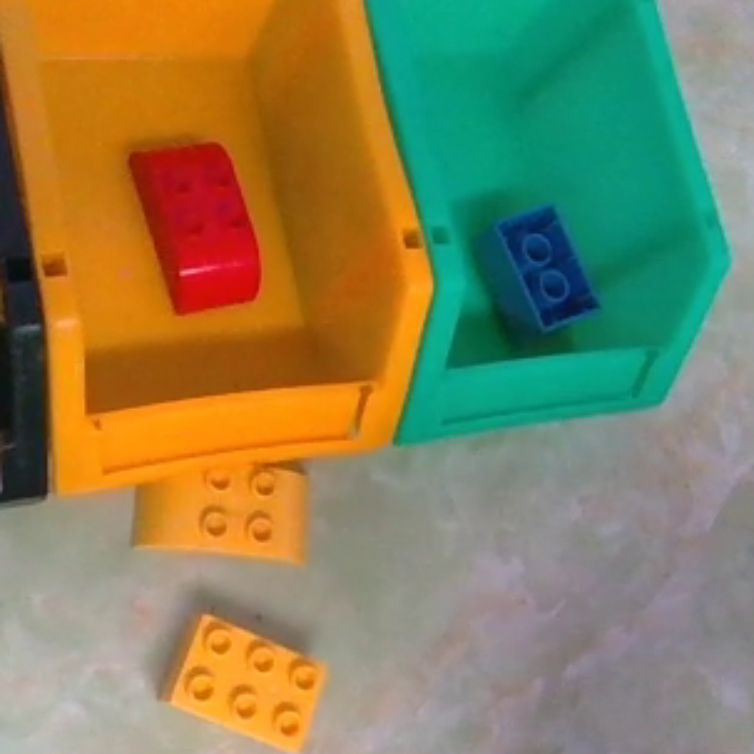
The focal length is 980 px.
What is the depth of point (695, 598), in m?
0.41
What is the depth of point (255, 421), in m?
0.32
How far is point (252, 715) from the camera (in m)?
0.32
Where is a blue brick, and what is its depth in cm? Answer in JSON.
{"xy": [528, 265], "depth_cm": 38.7}
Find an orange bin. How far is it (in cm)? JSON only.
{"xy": [165, 18], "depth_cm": 35.4}
